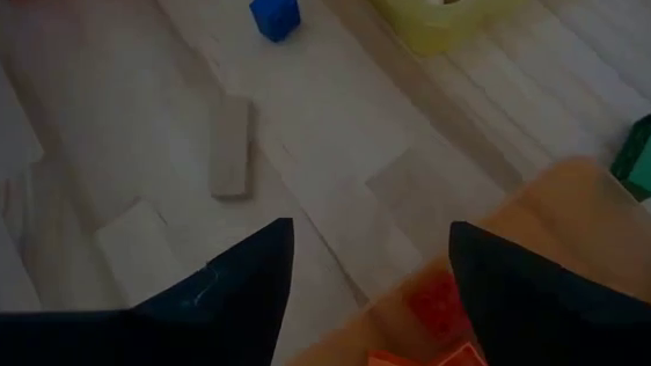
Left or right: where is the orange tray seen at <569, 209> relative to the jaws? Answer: Right.
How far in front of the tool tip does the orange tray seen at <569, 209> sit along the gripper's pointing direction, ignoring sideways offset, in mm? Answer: About 138 millimetres.
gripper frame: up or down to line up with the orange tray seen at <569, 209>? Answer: Down.
